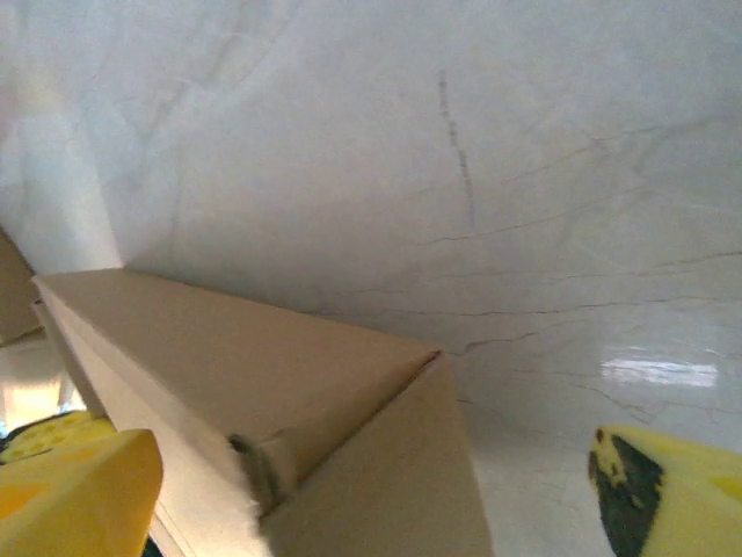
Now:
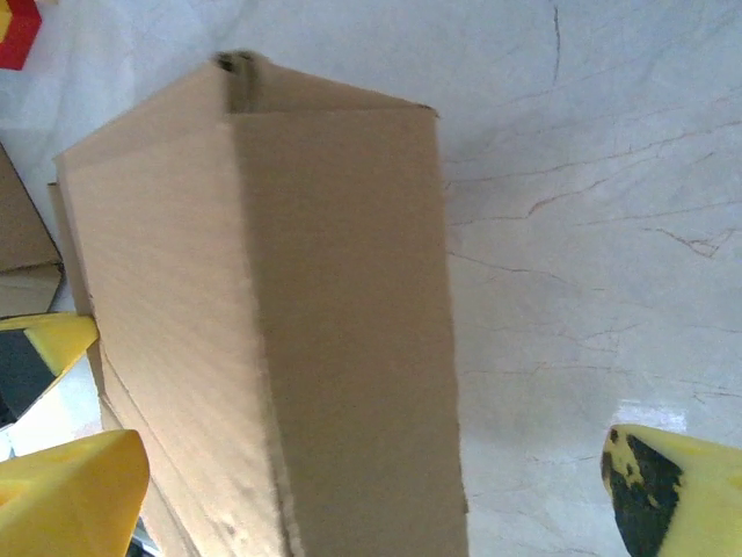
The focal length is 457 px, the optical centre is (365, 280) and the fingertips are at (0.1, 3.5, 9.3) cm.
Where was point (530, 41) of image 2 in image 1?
[439, 187]
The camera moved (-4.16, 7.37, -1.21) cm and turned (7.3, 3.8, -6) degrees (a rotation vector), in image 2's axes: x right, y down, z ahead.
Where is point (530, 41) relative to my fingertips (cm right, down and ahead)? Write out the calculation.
Same point in image 1: (439, 187)
Lens distortion: small
Corrected for the turn = (439, 187) rotated by (-7.3, -3.8, 6) degrees = (413, 253)
Shift in y = 253 − 41 = 212 px
Pixels from centre = 253 − 280 = -27 px
Depth = (focal length × move down − pixels from centre × move ahead) / shift = (457 × 7.37 − (-27) × (-1.21)) / 212 = (3368.09 − 32.67) / 212 = 3335.42 / 212 = 15.7 cm
Right of the camera = (x − centre x) × depth / focal length = (530 − 365) × 15.7 / 457 = 5.7 cm
Down from the camera = (y − centre y) × depth / focal length = (41 − 280) × 15.7 / 457 = -8.2 cm
From the fingertips = (right, down, depth) − fingertips = (5.7, -8.2, 15.7) − (0.1, 3.5, 9.3) = (5.6, -11.7, 6.4) cm
If I closed now, would that point be between the fingertips? no
